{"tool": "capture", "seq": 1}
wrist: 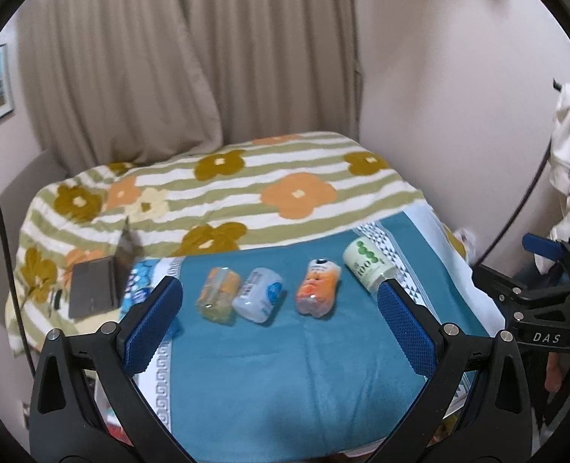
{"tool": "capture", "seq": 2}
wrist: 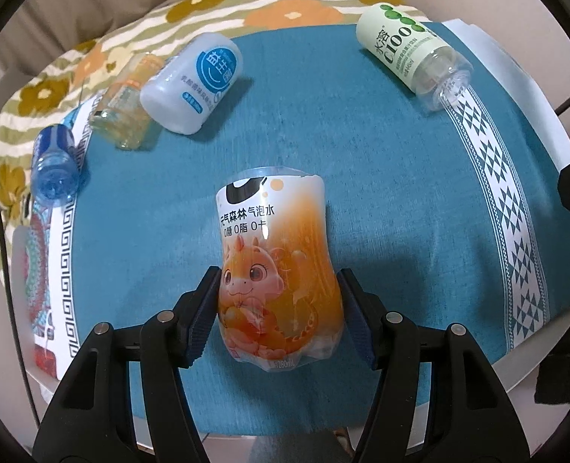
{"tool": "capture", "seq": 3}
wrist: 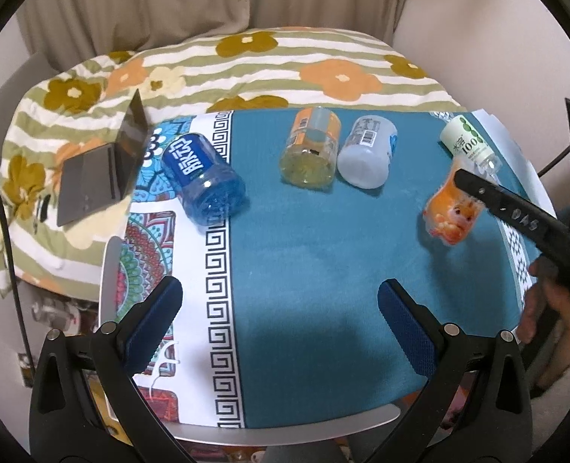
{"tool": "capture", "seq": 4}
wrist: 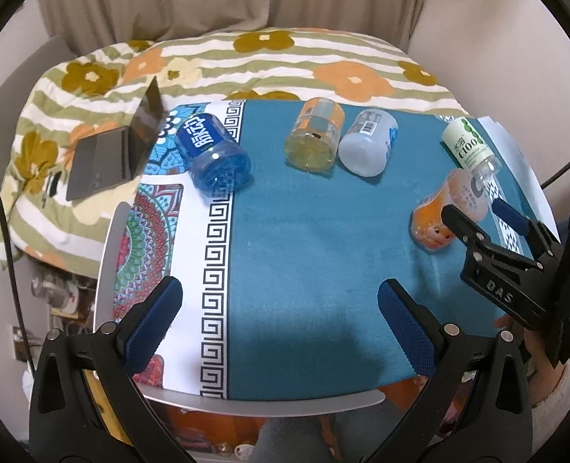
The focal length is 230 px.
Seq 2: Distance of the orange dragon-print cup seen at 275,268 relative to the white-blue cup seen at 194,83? 13.3cm.
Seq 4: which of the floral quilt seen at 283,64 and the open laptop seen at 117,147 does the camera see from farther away The floral quilt.
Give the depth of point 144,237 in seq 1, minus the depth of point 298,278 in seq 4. 55.3cm.
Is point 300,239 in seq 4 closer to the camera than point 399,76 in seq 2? Nope.
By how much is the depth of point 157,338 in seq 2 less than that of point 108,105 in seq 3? 52.7cm.
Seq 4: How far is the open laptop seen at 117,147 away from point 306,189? 61.8cm.
